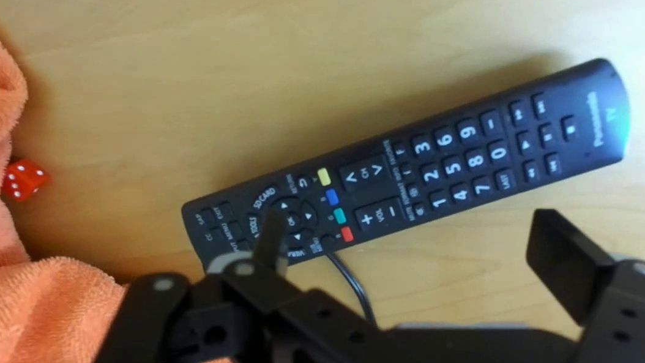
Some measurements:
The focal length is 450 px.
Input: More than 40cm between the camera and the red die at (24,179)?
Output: no
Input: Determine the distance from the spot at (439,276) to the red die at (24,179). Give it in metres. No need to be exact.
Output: Roughly 0.24m in a straight line.
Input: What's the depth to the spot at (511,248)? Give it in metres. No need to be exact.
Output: I'd say 0.25m.
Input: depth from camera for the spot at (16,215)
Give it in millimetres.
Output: It's 265mm away.
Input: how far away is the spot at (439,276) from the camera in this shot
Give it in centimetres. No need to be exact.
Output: I'd estimate 26cm.
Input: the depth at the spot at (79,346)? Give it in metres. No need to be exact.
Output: Roughly 0.22m from the viewpoint.
